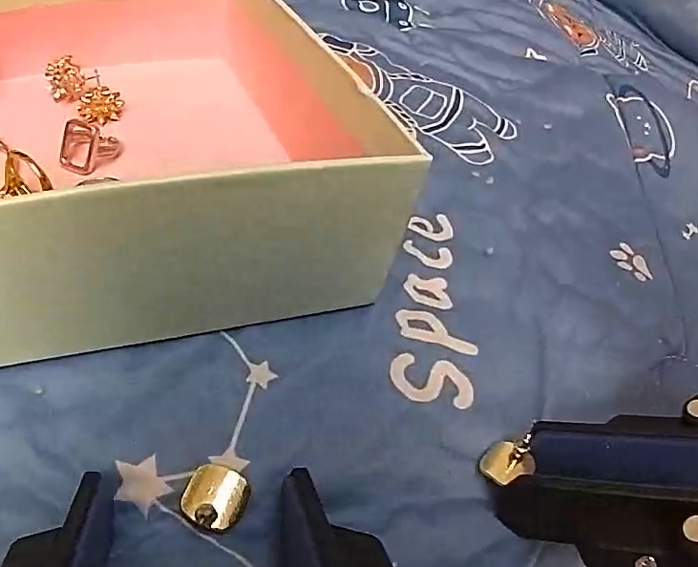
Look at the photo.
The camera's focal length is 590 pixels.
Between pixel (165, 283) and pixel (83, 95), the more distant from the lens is pixel (83, 95).
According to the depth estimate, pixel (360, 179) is 123 mm from the camera.
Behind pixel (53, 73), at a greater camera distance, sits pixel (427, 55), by 104 mm.
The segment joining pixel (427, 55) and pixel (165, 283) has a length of 226 mm.
